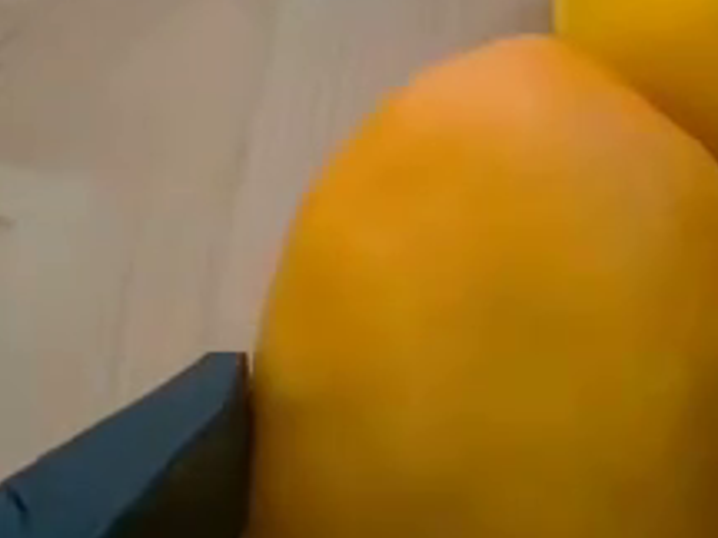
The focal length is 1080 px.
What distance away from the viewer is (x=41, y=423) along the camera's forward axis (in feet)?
0.452

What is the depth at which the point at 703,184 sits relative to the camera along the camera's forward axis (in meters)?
0.106

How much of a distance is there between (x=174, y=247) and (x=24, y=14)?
0.042 m

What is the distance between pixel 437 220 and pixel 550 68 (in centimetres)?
2.4

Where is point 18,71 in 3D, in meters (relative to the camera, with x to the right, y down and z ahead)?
(-0.048, -0.028, 0.153)

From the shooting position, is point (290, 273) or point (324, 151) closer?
point (290, 273)

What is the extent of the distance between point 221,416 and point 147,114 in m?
0.071

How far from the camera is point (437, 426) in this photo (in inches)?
3.79

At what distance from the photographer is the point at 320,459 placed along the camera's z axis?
3.98 inches

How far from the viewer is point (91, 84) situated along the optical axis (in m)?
0.153

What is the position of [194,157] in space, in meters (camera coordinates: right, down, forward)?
(-0.023, -0.016, 0.151)

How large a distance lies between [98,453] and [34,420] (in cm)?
5.9

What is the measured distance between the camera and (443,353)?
9.7 cm

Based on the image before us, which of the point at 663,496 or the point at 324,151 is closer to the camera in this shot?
the point at 663,496

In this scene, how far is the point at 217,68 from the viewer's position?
0.509ft

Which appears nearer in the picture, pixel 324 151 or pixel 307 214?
pixel 307 214

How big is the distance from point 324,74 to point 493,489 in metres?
0.079

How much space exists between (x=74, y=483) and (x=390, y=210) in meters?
0.039

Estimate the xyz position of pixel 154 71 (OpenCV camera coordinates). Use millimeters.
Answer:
(-29, -28, 154)

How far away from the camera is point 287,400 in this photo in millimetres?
103

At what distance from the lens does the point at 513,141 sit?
10.2 cm
